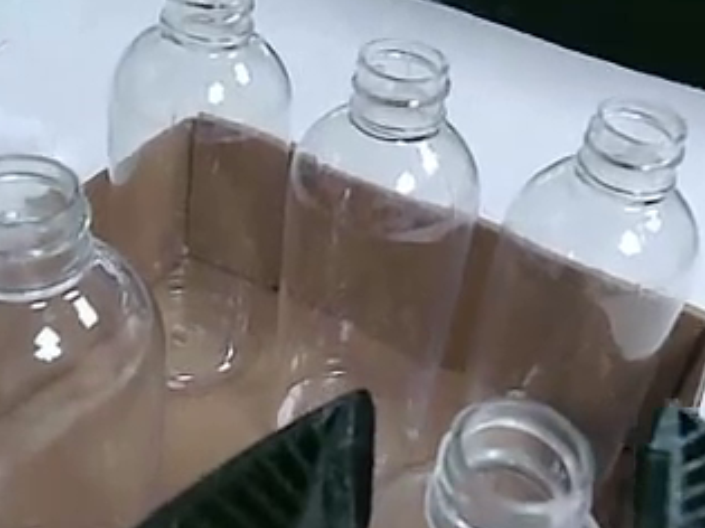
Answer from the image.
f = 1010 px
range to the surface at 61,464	169 millimetres.
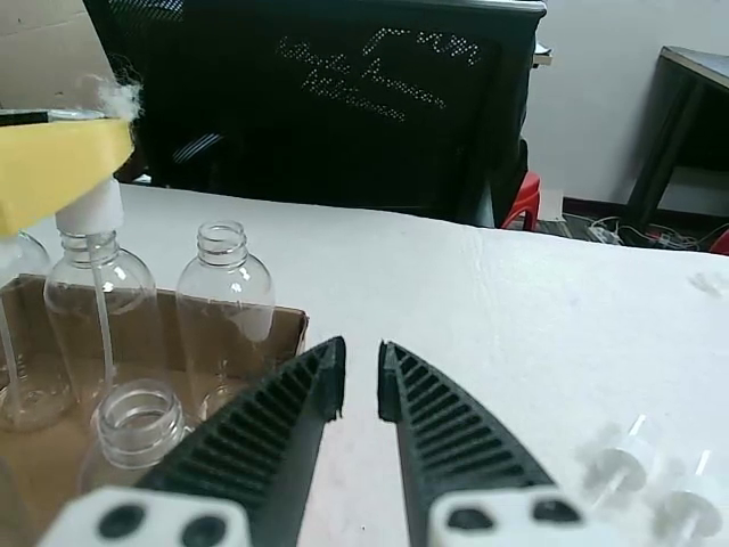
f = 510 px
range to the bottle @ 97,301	202 millimetres.
